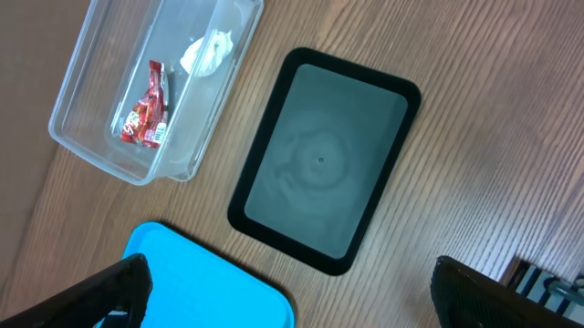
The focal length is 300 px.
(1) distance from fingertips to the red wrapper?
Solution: The gap is 43.5 cm.
